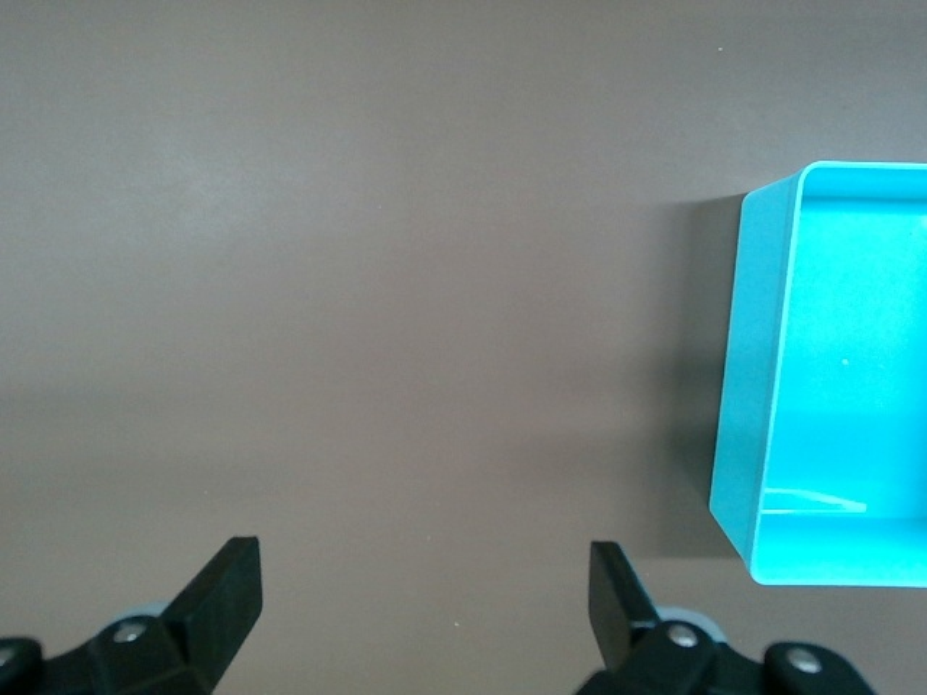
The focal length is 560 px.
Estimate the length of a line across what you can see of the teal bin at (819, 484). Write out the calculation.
Actual span ≈ 31.8 cm
Edges: (818, 162), (818, 584)
Apparent span = 584 - 162 = 422 px
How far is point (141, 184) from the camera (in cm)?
48.2
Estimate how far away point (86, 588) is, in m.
0.546
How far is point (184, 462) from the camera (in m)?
0.524
